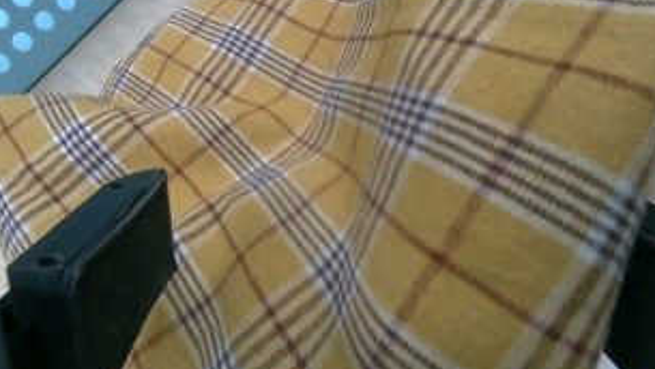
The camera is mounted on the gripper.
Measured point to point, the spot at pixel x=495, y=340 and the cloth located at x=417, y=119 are 3.6 cm apart.
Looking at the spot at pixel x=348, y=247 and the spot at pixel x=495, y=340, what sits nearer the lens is the spot at pixel x=495, y=340.
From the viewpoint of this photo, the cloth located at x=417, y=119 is 7.8 cm away.
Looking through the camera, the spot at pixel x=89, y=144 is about 13.2 cm away.
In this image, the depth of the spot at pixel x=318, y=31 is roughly 14.3 cm.
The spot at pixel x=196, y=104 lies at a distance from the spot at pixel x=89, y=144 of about 3.5 cm.
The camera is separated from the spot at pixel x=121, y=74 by 16.8 cm.
